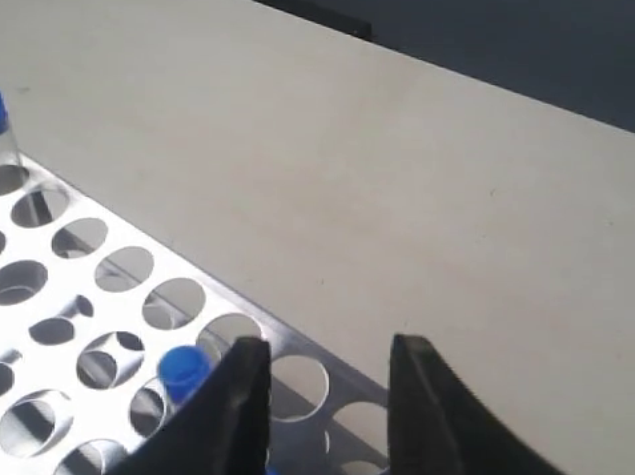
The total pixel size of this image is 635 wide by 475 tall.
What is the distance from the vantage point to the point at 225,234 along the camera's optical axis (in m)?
0.36

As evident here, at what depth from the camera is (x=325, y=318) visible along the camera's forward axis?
1.043ft

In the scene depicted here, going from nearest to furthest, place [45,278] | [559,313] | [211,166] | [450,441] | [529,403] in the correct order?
[450,441] → [45,278] → [529,403] → [559,313] → [211,166]

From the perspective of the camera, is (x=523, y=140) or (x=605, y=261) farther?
(x=523, y=140)

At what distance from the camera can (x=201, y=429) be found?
0.09 meters

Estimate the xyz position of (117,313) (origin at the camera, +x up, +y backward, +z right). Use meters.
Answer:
(-0.025, -0.221, -0.066)

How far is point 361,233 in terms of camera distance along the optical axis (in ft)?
1.17

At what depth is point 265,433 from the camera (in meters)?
0.11

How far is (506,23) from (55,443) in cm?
70.2

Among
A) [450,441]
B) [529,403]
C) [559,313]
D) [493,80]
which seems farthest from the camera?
[493,80]

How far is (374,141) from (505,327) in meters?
0.15

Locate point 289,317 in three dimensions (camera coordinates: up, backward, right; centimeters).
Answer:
(-3.8, -31.9, -1.3)

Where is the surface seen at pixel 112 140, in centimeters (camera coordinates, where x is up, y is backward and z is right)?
(6.3, -42.4, -13.1)

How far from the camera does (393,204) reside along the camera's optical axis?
1.219 feet

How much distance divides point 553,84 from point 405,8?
0.22 meters

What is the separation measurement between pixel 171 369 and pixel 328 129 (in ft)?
0.94

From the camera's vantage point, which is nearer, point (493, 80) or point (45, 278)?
point (45, 278)

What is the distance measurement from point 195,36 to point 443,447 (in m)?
0.48

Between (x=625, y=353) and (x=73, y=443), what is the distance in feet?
0.76

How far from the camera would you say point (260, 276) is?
1.109ft

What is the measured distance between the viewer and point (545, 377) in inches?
11.44

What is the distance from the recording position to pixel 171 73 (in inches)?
18.79

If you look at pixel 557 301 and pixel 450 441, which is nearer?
pixel 450 441
